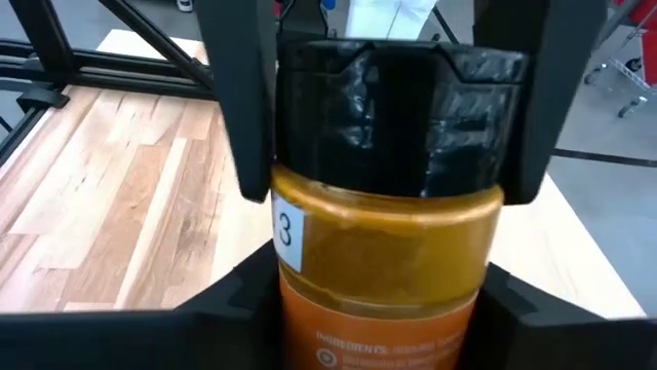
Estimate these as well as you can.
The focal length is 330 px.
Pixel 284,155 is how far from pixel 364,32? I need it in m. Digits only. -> 1.826
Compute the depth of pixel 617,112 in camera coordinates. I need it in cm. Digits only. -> 238.9
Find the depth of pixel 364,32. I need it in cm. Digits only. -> 170.0
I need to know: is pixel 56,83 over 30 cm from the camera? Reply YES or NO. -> YES
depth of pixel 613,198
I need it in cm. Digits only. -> 177.5
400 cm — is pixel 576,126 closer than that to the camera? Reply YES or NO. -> YES
